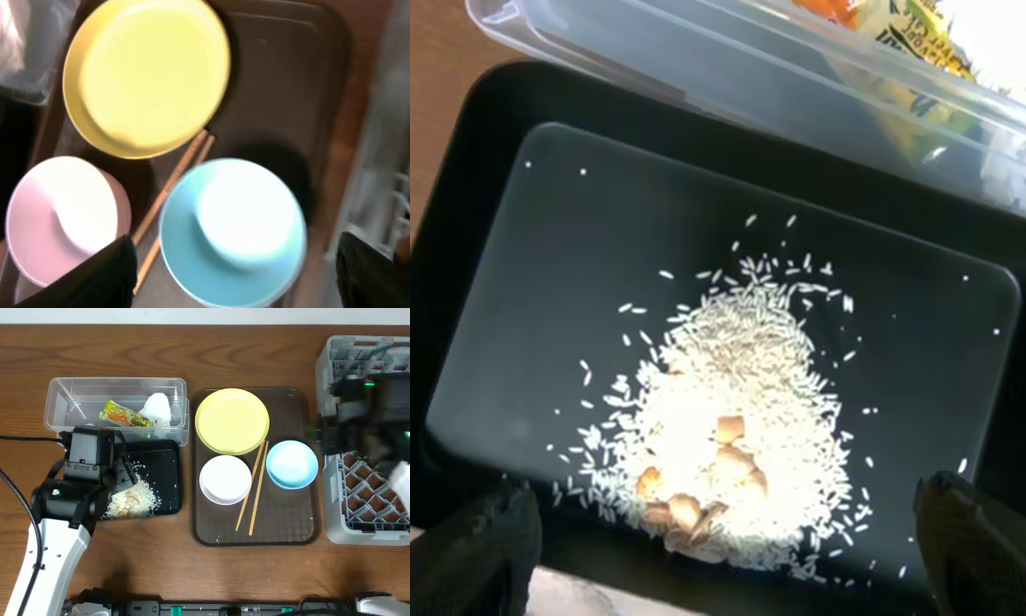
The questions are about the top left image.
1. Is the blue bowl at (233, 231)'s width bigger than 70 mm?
Yes
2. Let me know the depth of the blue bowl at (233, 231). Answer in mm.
278
